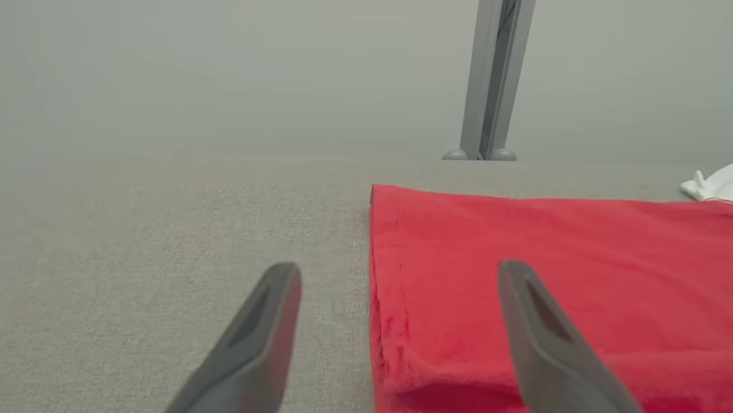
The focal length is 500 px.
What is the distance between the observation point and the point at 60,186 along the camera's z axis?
0.438 metres

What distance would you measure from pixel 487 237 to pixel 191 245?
20.4cm

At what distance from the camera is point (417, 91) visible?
719 millimetres

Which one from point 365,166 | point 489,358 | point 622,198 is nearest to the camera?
point 489,358

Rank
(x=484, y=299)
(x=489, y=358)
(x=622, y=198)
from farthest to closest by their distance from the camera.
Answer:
1. (x=622, y=198)
2. (x=484, y=299)
3. (x=489, y=358)

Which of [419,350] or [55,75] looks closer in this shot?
[419,350]

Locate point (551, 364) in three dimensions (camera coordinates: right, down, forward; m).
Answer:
(0.029, 0.024, 0.073)

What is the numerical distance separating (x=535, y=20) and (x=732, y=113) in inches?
13.68

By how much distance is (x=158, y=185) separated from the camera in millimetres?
431

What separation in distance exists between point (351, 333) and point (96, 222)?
0.228m

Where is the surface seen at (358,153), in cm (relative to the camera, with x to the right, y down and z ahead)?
(-1.0, -8.3, 77.7)

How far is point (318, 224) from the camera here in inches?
14.47

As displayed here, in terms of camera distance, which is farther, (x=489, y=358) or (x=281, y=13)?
(x=281, y=13)

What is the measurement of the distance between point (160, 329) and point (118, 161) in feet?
0.830

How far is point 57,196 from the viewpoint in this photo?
0.422m

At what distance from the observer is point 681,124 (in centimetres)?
72.3

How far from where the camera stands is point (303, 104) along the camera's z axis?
2.428 feet

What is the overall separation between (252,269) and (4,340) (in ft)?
0.455

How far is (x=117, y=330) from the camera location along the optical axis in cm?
28.4

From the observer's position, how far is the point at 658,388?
0.674 ft

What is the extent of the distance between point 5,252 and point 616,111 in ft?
2.449

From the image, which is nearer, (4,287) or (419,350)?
(419,350)

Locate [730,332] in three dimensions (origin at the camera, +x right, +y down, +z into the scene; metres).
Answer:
(0.205, 0.070, 0.255)
